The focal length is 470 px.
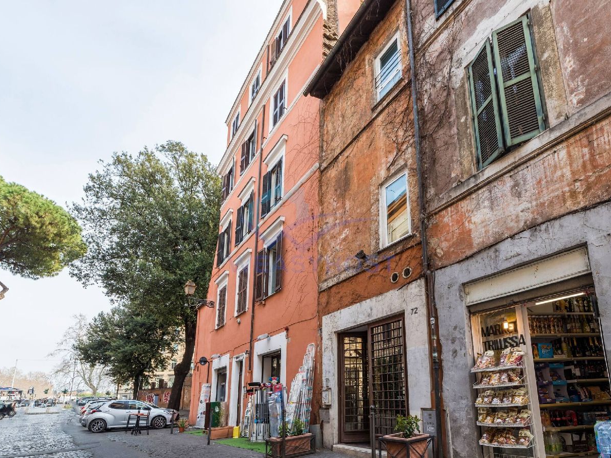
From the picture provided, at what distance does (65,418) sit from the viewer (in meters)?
32.2

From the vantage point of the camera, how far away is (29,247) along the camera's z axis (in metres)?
27.2

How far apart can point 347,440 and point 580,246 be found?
5.98 m

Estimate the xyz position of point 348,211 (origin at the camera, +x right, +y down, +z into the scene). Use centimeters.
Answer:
(94, -39, 1035)

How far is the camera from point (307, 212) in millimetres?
12390

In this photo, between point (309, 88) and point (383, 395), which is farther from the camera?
point (309, 88)

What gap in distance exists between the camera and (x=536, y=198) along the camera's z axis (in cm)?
557

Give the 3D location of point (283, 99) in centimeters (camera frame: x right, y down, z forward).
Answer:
(-77, -446, 1610)

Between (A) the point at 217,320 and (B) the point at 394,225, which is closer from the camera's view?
(B) the point at 394,225

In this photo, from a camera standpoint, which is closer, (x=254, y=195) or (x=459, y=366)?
(x=459, y=366)

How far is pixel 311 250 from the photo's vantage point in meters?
11.8

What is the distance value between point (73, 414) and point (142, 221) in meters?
24.2

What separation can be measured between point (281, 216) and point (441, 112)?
23.4 feet

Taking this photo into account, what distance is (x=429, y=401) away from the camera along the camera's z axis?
6820 mm

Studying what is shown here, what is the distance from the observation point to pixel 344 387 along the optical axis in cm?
947

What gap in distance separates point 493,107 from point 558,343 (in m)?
3.37

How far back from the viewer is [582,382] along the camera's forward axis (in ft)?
20.8

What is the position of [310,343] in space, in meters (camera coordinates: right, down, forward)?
(0.13, 2.70, 10.99)

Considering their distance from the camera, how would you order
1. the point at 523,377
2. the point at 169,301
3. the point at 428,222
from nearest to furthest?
the point at 523,377 → the point at 428,222 → the point at 169,301

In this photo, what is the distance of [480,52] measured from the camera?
6.96m

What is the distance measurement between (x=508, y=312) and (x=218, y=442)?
9423 mm

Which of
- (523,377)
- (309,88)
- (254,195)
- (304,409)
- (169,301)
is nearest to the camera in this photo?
(523,377)

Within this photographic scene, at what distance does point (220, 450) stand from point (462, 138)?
851 cm
